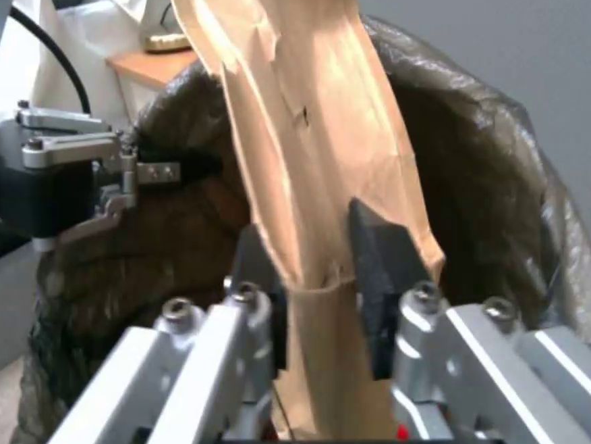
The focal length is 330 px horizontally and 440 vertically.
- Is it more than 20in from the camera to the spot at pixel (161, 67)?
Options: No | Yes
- Yes
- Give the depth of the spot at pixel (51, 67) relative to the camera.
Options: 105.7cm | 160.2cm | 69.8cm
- 69.8cm
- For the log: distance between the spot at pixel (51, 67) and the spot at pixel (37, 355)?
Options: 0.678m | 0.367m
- 0.678m
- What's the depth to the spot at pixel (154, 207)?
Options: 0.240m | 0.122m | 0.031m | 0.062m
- 0.240m
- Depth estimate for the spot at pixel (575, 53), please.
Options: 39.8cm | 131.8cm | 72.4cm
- 39.8cm
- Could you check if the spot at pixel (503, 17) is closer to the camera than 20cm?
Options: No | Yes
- No
